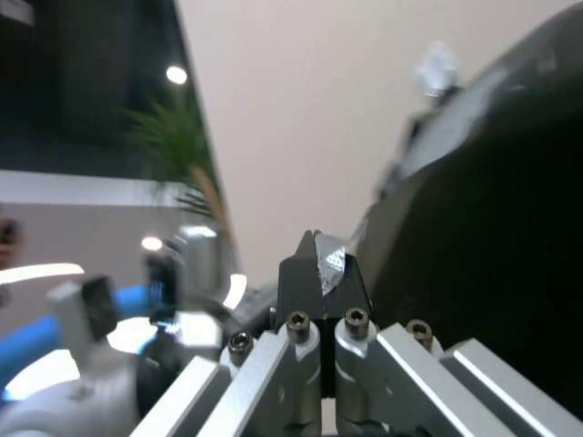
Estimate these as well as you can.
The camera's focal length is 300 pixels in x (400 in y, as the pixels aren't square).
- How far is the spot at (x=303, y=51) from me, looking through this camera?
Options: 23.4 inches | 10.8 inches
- 23.4 inches
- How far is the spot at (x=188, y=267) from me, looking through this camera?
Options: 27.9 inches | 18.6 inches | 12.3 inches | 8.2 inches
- 8.2 inches
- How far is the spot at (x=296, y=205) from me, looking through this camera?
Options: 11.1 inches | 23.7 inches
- 23.7 inches
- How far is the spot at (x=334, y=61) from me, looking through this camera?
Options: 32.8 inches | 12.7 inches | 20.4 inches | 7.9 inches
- 20.4 inches
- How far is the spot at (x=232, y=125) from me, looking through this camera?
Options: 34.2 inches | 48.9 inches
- 34.2 inches
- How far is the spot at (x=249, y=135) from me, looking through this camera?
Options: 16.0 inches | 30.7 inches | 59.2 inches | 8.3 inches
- 30.7 inches
